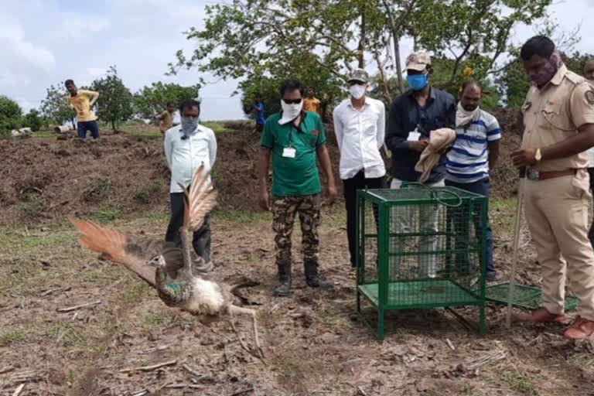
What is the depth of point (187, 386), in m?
3.715
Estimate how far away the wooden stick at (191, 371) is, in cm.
389.2
